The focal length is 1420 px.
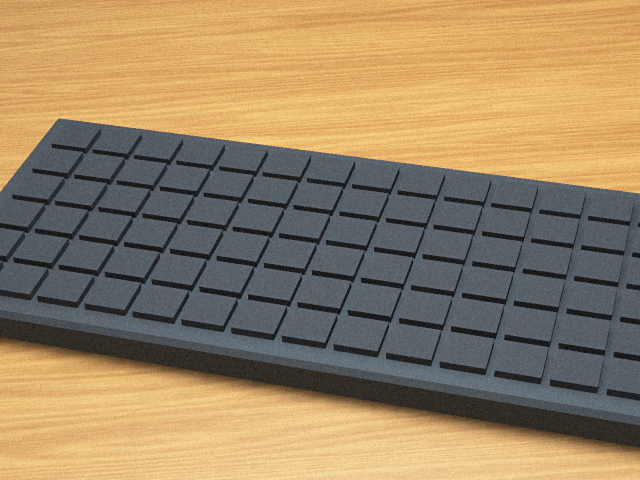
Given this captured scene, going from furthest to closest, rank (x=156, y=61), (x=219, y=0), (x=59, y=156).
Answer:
1. (x=219, y=0)
2. (x=156, y=61)
3. (x=59, y=156)

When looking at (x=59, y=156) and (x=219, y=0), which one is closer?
(x=59, y=156)

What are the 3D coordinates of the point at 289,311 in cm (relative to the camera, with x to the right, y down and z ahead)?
(-1.1, 2.6, 51.5)

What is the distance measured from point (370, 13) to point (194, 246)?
22.4 centimetres

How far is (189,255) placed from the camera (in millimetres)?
542

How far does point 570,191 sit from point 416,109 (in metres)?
0.108

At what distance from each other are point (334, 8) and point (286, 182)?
179 mm

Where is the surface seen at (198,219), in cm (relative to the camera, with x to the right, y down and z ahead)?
(-4.8, -0.8, 55.7)

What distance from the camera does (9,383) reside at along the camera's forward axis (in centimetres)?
51.1

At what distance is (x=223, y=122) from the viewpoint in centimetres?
64.4

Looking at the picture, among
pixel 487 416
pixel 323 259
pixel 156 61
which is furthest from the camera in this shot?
pixel 156 61

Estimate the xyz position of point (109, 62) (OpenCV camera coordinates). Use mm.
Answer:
(-103, -87, 691)

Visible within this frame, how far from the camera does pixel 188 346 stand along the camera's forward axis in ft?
1.655

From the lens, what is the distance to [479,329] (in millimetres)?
499

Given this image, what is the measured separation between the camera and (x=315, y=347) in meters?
0.499

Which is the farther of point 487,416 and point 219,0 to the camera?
point 219,0

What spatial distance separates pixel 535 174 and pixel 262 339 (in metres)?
0.162

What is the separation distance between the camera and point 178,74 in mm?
679

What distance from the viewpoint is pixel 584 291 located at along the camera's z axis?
51.3cm

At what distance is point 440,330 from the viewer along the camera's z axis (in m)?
0.499

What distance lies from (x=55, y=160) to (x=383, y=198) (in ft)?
0.462

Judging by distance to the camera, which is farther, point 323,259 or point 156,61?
point 156,61

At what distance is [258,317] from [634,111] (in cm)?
22.5
